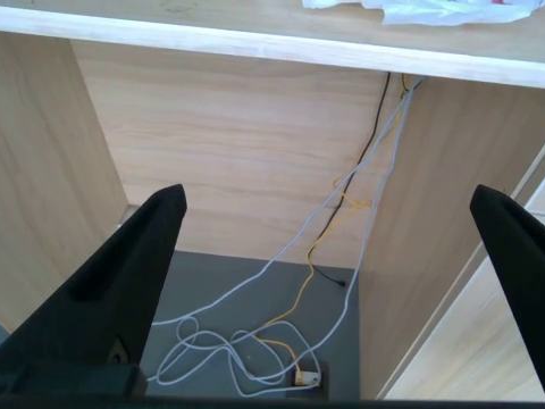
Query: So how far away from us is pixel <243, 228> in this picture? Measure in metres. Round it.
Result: 1.20 metres from the camera.
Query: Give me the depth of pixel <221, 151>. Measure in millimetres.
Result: About 1005 millimetres.
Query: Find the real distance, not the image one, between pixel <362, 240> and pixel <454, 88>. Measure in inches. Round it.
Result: They're about 25 inches apart.
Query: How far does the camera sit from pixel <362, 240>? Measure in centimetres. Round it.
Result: Roughly 114 centimetres from the viewpoint.
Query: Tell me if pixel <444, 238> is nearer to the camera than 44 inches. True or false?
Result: True.
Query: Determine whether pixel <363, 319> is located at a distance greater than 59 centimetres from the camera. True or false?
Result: True.
